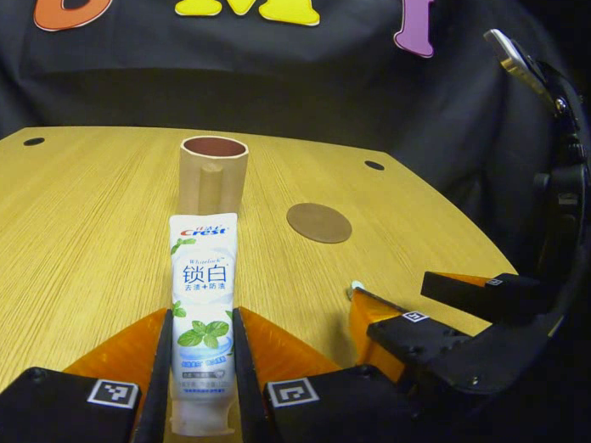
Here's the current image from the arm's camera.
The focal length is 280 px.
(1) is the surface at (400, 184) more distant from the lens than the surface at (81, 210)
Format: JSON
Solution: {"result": true}
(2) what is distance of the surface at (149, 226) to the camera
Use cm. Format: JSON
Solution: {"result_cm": 26.8}
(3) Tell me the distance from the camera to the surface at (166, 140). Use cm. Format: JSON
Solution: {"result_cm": 50.2}
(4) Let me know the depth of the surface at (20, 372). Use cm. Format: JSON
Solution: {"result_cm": 8.5}
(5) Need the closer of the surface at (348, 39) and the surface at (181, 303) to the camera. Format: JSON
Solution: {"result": "surface at (181, 303)"}
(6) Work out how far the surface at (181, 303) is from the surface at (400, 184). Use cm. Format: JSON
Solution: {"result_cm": 56.9}
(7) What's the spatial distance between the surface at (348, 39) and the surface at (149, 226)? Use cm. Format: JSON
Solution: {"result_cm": 66.1}
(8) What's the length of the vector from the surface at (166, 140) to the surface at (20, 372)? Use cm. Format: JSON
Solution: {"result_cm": 54.0}
